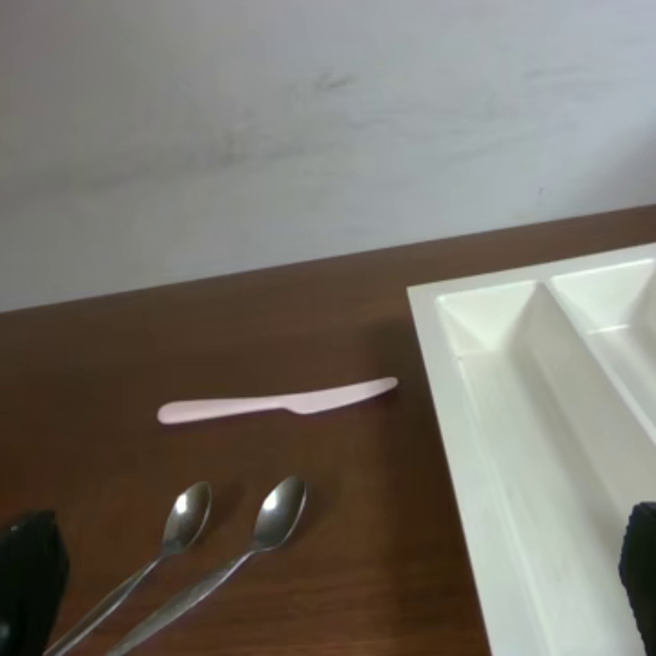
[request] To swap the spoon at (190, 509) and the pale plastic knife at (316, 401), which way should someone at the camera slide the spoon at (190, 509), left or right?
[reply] right
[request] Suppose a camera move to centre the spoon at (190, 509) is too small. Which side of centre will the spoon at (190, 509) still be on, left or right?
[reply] left
